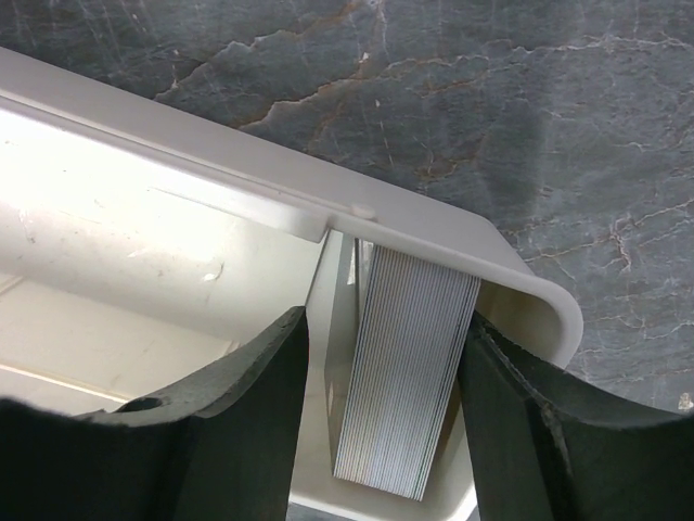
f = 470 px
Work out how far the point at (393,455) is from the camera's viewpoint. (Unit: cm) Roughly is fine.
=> 14
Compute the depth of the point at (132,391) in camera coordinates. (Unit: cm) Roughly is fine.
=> 16
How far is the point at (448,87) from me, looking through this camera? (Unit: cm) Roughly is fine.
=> 15
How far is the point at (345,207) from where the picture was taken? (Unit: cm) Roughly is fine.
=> 11
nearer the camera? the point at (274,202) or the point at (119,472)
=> point at (119,472)
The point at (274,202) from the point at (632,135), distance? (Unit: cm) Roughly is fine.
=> 12
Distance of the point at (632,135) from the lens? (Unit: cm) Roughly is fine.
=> 15
